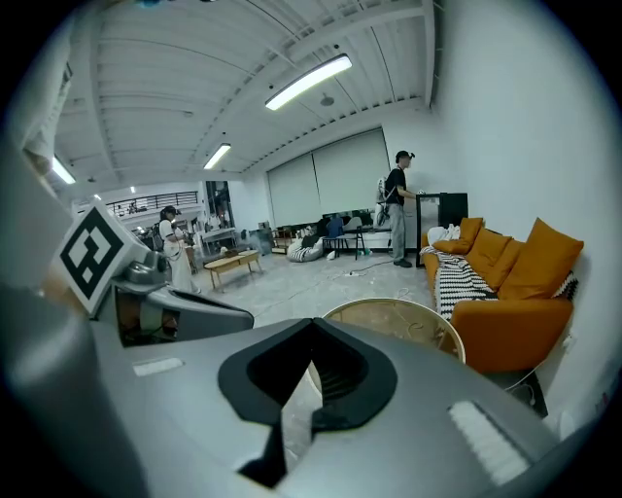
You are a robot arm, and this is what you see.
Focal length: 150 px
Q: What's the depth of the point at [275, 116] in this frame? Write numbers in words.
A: two hundred nine centimetres
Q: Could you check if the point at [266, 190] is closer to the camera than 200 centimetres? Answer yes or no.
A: no
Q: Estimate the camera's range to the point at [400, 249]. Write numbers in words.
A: two hundred two centimetres
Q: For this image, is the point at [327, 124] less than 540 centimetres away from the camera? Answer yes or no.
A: yes
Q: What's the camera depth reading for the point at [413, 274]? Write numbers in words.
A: one hundred sixty-eight centimetres
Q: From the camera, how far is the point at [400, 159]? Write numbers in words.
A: one hundred seventy-seven centimetres
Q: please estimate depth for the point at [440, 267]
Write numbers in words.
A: one hundred one centimetres
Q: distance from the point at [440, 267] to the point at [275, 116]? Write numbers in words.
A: three hundred twenty-seven centimetres
